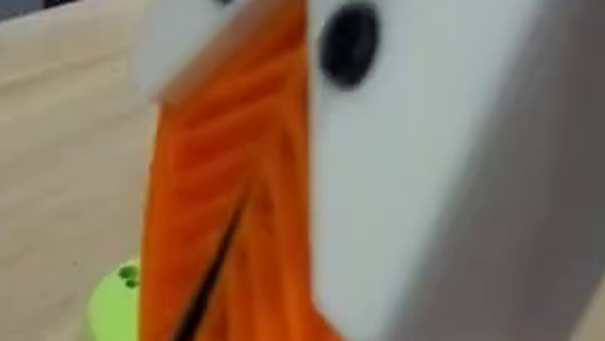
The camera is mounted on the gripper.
the spot at (518, 160) further from lens than the spot at (84, 32)
Reply YES or NO. NO
How far does the spot at (342, 149) lie from the point of view of this shot? Report lengths in cm. Use a full sentence. From the lens, the spot at (342, 149) is about 10cm away.
Find the depth of the spot at (70, 30). Report lengths in cm. Use a full sentence. The camera is separated from the spot at (70, 30) by 69cm.
Where along the depth axis is the spot at (107, 137), counting from the camera? Report lengths in cm. Use a full sentence. The spot at (107, 137) sits 55cm from the camera.
